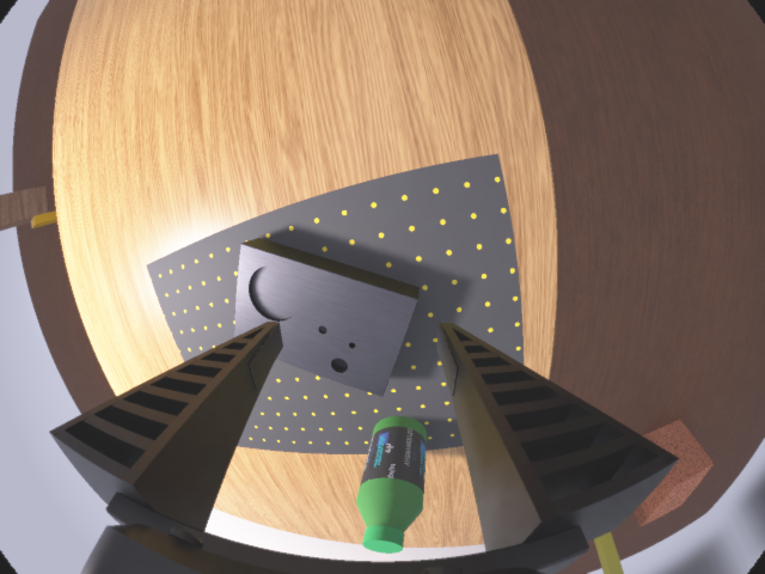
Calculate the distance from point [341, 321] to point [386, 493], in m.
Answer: 0.137
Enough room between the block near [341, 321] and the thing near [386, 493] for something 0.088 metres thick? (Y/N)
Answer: N.
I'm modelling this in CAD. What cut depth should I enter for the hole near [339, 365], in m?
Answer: 0.008
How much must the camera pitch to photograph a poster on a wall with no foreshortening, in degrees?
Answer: 70
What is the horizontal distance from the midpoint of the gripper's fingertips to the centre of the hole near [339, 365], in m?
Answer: 0.082
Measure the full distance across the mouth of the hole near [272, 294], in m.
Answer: 0.045
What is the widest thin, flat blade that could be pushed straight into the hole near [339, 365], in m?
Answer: 0.014
